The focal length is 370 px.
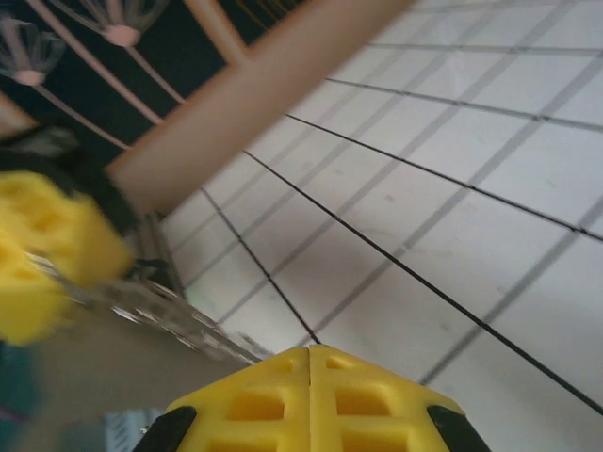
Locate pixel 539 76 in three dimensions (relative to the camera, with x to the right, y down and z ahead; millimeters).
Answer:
(255, -164, 394)

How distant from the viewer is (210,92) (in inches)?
26.27

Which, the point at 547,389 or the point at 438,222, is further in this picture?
the point at 438,222

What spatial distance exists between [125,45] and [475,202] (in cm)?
56.8

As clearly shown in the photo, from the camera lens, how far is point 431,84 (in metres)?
0.492

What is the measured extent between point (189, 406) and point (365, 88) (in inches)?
23.18

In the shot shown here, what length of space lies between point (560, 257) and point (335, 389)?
265 millimetres

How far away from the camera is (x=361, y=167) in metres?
0.454

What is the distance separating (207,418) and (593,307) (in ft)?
0.870

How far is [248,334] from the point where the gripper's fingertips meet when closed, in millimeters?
294

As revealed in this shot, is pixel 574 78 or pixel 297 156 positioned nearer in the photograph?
pixel 574 78

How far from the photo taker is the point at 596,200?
0.907 ft

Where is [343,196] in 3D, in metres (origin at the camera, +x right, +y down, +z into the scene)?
(0.049, -0.039, 0.436)

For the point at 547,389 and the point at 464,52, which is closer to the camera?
the point at 547,389

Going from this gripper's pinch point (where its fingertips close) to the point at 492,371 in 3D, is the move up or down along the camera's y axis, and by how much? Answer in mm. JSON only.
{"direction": "down", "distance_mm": 58}

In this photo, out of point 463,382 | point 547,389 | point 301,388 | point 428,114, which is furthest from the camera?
point 428,114

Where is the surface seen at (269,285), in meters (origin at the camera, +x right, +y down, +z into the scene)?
(-0.034, 0.060, 0.403)

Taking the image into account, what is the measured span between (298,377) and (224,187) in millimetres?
561

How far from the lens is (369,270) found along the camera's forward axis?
34.6 centimetres

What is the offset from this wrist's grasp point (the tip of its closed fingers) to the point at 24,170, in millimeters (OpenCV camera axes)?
(-111, -58, 52)

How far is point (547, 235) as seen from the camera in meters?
0.279

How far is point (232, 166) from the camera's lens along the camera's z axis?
65.1cm

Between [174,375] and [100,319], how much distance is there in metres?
0.034

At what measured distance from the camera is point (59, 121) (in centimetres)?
18.1

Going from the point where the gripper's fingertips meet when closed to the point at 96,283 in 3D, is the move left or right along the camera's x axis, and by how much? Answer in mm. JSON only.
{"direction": "left", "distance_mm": 72}

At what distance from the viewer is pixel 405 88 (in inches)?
20.42

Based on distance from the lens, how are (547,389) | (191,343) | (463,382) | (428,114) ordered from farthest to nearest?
(428,114) > (463,382) > (547,389) > (191,343)
